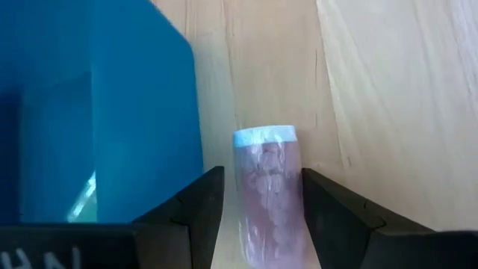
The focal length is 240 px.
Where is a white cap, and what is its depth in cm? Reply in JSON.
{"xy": [274, 134], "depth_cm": 9.4}
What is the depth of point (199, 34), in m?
0.128
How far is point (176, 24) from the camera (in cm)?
13.4
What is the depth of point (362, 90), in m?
0.096
